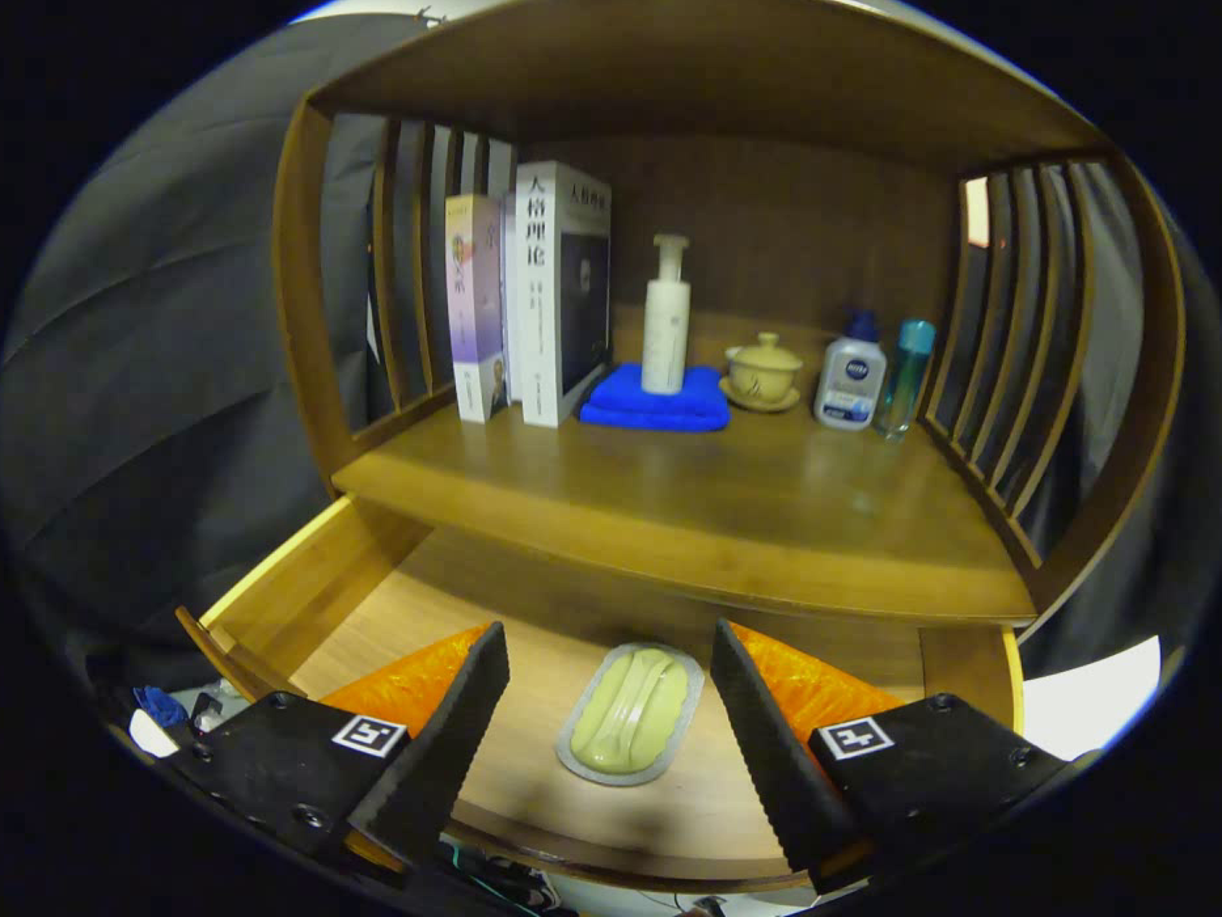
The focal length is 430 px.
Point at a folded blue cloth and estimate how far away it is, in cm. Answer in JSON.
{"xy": [654, 401], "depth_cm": 37.4}
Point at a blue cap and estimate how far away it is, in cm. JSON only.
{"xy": [862, 325], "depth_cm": 34.0}
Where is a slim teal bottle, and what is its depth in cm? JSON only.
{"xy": [904, 374], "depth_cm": 35.2}
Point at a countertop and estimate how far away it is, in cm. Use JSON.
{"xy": [689, 498], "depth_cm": 28.5}
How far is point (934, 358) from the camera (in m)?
0.393
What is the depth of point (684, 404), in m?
0.370
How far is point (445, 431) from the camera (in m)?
0.362
